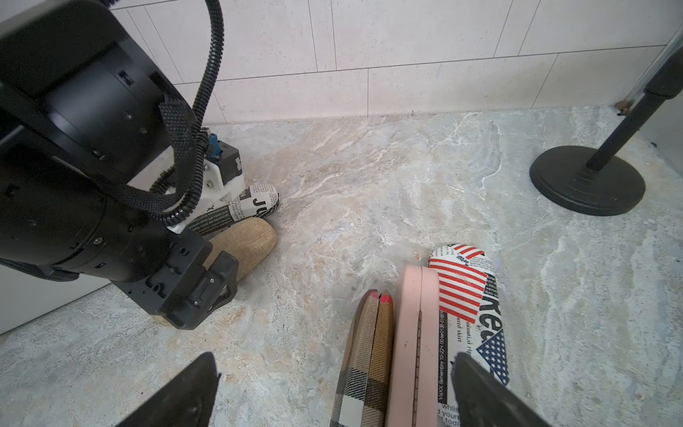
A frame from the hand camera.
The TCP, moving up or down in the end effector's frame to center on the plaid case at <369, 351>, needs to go 3.1 in down.
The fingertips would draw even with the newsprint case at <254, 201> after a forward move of 10.0 in.
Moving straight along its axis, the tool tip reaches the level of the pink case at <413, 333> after 2.7 in.
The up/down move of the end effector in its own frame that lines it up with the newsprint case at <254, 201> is 1.3 in down.
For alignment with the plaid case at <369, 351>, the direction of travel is right.
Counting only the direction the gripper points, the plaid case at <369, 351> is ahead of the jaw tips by 2.6 in.
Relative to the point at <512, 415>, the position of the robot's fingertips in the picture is higher.
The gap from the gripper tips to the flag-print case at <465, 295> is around 7.2 in.
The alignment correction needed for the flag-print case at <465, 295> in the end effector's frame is 5.0 in to the right and 2.7 in down.
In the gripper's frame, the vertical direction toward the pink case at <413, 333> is down.
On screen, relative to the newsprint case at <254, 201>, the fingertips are lower.
